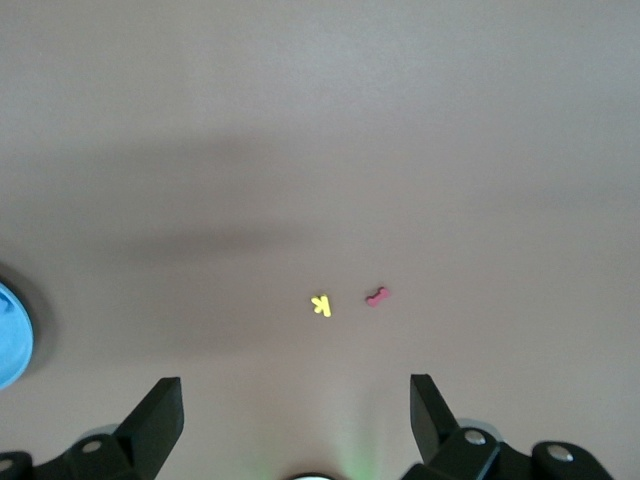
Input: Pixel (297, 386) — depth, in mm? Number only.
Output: 602
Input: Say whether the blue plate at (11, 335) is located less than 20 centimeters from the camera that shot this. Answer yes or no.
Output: No
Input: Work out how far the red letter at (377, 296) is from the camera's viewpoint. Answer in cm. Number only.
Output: 55.7
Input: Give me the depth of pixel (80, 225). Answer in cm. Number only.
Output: 48.3
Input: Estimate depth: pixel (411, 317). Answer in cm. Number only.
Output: 58.0
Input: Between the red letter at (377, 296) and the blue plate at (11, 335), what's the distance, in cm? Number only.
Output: 50.1
